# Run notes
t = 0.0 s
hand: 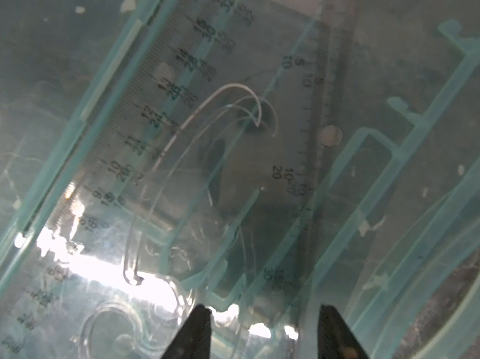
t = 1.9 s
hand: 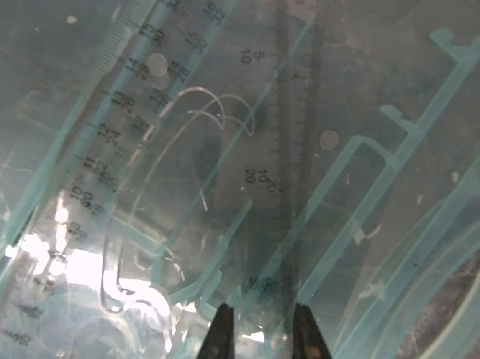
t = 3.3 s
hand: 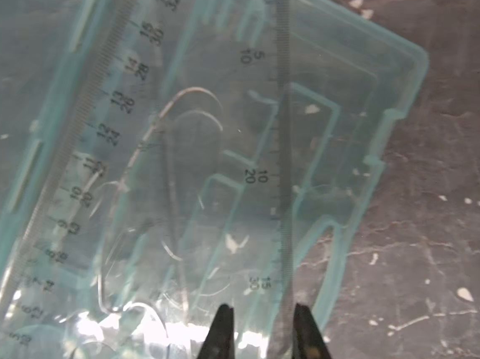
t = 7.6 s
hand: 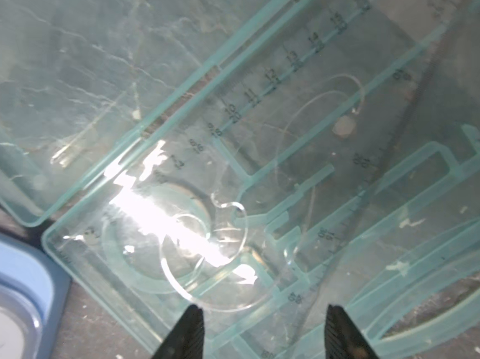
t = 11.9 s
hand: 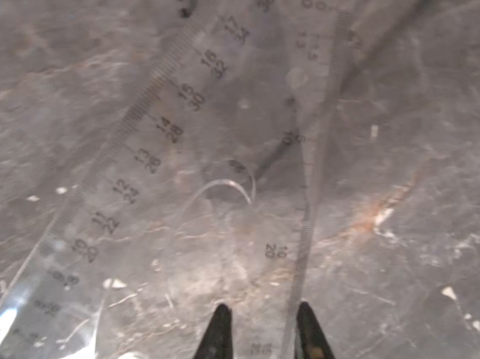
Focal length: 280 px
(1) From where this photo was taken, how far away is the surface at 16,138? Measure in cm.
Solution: Its depth is about 12.7 centimetres.
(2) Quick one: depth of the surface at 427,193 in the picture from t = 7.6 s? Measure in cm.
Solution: I'd say 12.0 centimetres.
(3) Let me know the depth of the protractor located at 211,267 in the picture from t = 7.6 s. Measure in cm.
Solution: The protractor located at 211,267 in the picture from t = 7.6 s sits about 14.4 centimetres away.
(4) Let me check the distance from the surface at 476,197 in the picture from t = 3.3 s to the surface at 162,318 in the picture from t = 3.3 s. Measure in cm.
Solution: It's about 17.3 centimetres.
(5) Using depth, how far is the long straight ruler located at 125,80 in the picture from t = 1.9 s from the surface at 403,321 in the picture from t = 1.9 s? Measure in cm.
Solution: Roughly 13.6 centimetres in a straight line.
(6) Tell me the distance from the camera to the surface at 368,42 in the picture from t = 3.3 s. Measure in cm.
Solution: Close to 13.0 centimetres.
